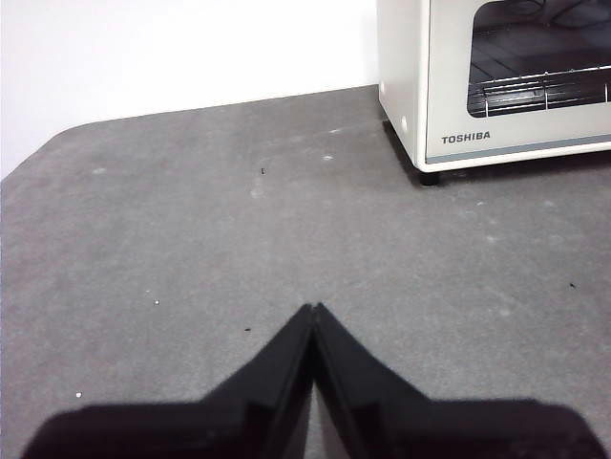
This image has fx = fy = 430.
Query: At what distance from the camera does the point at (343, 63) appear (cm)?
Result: That's 68.5 centimetres.
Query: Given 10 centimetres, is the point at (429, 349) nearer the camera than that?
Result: nope
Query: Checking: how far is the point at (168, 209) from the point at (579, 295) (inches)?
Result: 14.1 inches or so.
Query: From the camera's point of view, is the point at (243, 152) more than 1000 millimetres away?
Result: nope
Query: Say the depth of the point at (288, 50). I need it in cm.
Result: 66.9 centimetres or so.
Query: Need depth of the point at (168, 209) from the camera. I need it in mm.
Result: 435 millimetres from the camera.
